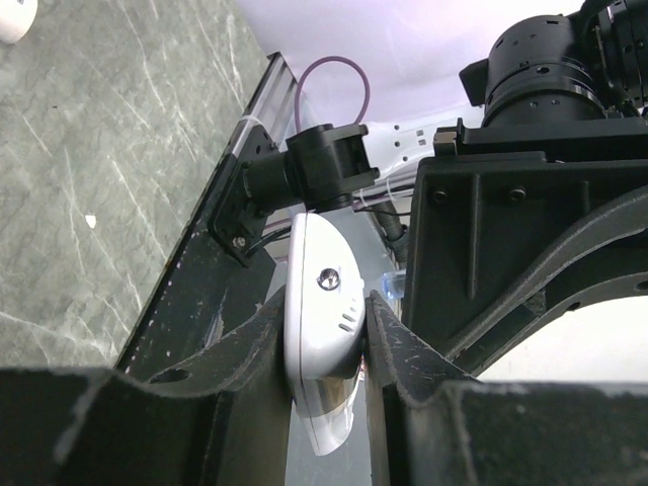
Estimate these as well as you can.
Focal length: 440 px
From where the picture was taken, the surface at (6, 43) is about 12 inches away.
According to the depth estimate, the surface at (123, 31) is 16 inches from the camera.
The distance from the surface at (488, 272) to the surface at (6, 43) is 13 inches.
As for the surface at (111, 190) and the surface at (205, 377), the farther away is the surface at (111, 190).
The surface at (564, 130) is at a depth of 6 inches.
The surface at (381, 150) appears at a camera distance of 18 inches.
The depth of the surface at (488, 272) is 6 inches.
